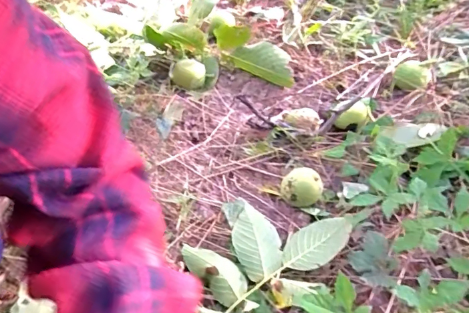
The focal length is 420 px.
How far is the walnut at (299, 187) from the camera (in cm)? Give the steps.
Opposite edges: (279, 187), (323, 187)
True size ≈ 5.7 cm
Size in the image = 323 − 279 = 44 px
Depth = focal length × true size / size in the image = 420 × 5.7 / 44 = 54.4 cm
